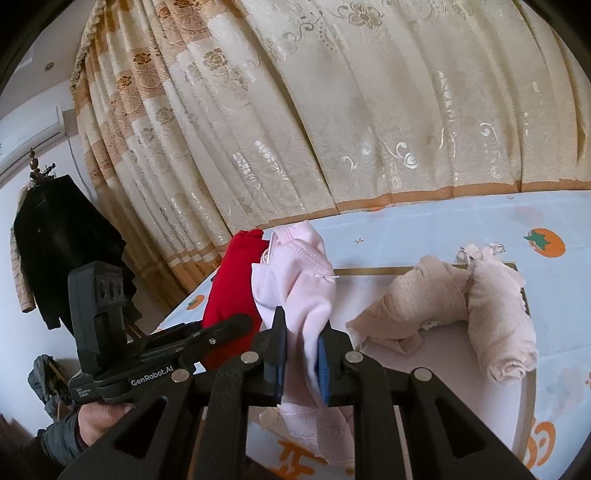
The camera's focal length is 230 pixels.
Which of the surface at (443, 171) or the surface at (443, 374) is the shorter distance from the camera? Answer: the surface at (443, 374)
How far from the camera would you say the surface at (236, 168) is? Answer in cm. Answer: around 66.4cm
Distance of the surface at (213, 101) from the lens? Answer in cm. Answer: around 52.3cm
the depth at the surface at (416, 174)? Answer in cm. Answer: around 45.7cm
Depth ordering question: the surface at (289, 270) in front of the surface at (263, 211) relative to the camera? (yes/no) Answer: yes
